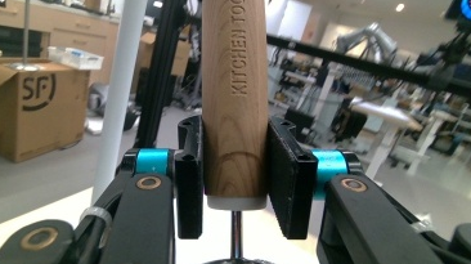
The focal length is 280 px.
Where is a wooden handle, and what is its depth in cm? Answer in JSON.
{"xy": [234, 63], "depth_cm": 8.7}
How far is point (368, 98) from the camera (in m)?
3.185
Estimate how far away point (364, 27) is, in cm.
249.0
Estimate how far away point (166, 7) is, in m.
1.323
